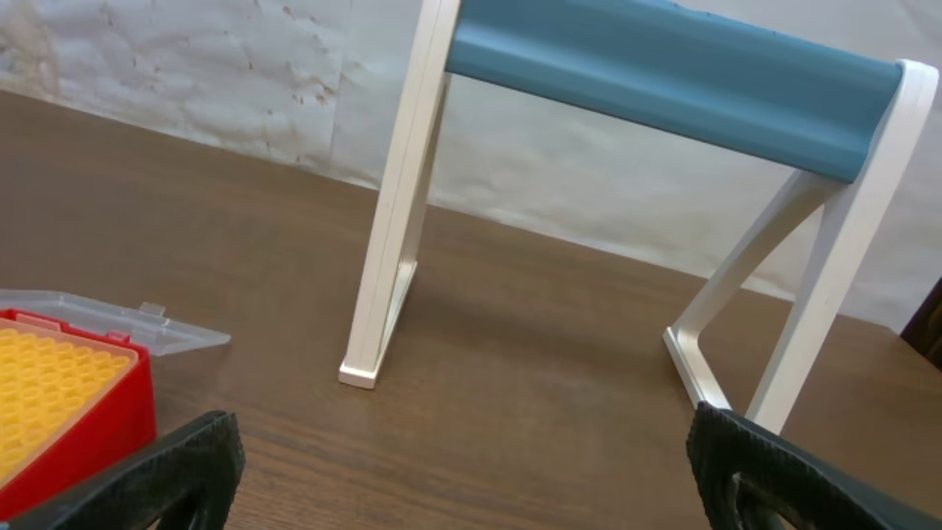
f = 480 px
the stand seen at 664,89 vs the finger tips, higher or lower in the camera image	Higher
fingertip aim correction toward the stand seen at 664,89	Right by 113 mm and up by 32 mm
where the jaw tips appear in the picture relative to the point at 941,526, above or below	Above
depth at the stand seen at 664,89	286 mm
